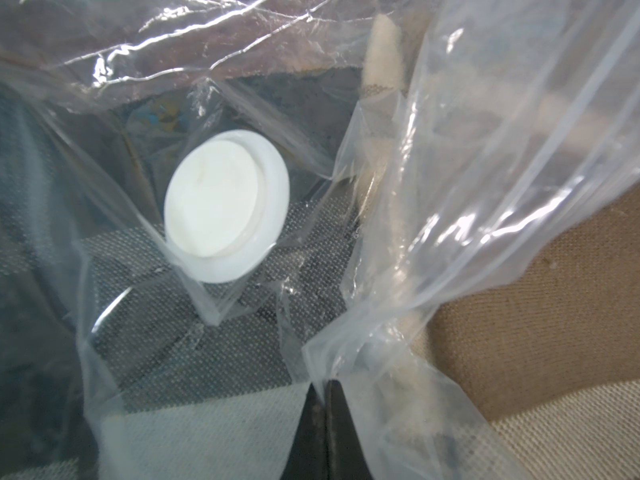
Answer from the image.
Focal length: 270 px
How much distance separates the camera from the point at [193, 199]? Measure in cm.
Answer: 10.5 cm
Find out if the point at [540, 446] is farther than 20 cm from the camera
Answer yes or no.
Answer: No
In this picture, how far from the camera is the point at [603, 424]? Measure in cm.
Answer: 10.6 cm
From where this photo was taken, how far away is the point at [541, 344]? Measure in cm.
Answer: 11.3 cm
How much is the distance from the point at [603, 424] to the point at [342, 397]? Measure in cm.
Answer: 11.2 cm
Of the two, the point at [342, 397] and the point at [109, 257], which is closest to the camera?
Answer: The point at [342, 397]
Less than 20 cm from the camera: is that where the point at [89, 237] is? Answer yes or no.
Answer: Yes
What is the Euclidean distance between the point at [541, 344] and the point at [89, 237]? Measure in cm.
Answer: 19.5 cm
